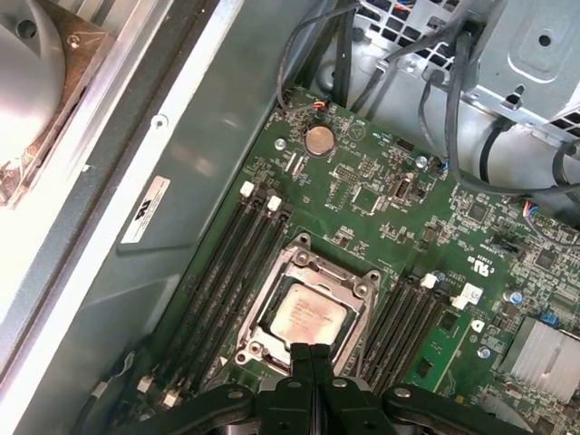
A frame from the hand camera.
- the cpu cover seen at (326, 268) / the surface at (23, 216) distance (centimeters): 24.2
- depth difference (the surface at (23, 216) farther than the surface at (308, 325)) (centimeters): 3.8
- point-to-point distance the surface at (308, 325)–the surface at (48, 341) (centimeters): 16.6
